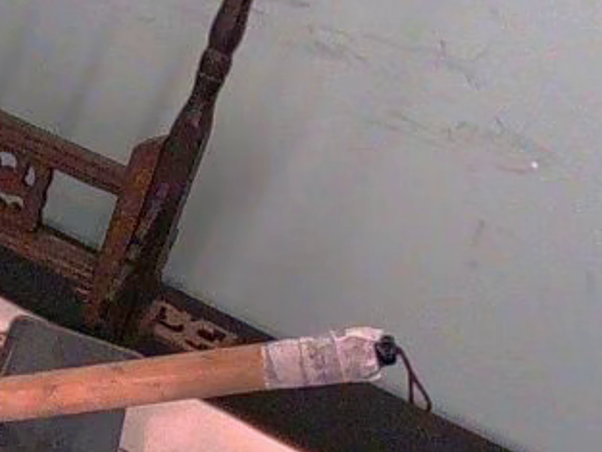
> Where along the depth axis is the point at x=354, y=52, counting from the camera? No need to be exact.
393mm
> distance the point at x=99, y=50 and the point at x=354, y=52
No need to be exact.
147mm
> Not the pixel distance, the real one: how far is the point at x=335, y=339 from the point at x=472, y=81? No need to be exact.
218mm
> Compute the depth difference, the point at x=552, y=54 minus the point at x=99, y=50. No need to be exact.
-59mm
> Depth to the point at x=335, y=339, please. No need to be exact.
207mm
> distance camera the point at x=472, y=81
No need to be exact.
383mm
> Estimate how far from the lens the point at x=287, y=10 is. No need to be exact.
393mm
